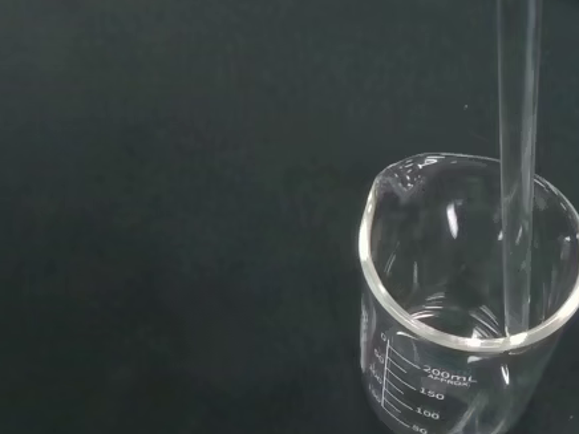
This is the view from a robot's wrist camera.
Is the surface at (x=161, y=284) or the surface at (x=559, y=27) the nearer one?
the surface at (x=161, y=284)
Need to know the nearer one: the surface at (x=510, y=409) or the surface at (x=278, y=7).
the surface at (x=510, y=409)
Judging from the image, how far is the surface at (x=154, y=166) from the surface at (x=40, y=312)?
8.9 centimeters
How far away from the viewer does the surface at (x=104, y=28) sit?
45.2 centimeters
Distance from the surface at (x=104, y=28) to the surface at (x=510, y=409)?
29.9 centimeters
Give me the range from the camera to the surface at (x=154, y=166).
39.4 centimeters
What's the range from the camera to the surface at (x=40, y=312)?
35.2 centimeters
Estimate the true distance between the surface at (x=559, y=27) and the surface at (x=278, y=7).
15.1 centimeters
